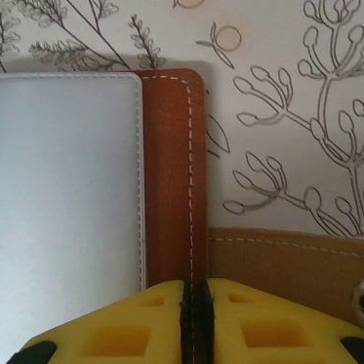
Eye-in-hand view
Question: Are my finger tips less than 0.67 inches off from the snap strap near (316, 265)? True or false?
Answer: False

